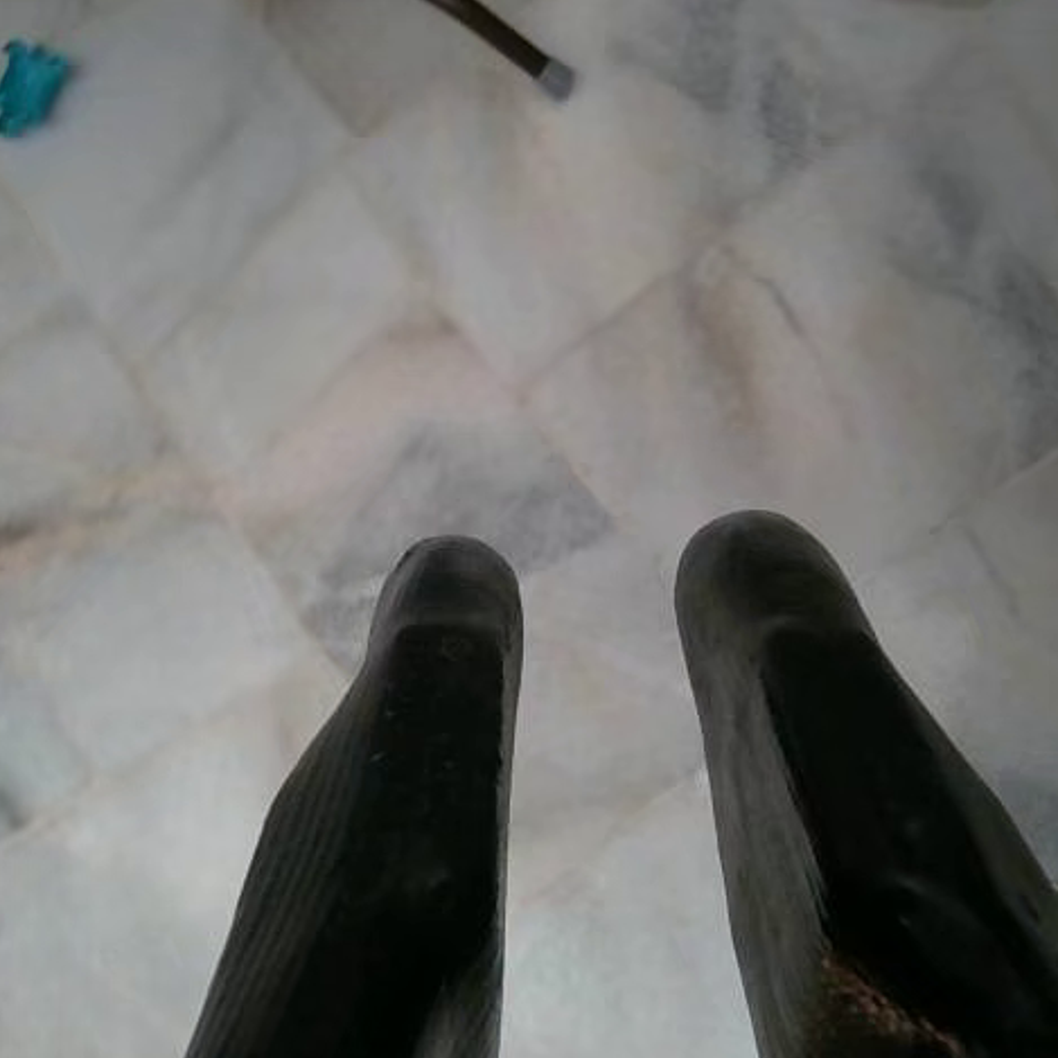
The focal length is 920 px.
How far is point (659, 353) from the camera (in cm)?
70.8
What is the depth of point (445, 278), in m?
0.76
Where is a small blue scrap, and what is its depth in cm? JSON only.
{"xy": [23, 100], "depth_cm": 85.7}
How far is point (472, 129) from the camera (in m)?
0.78
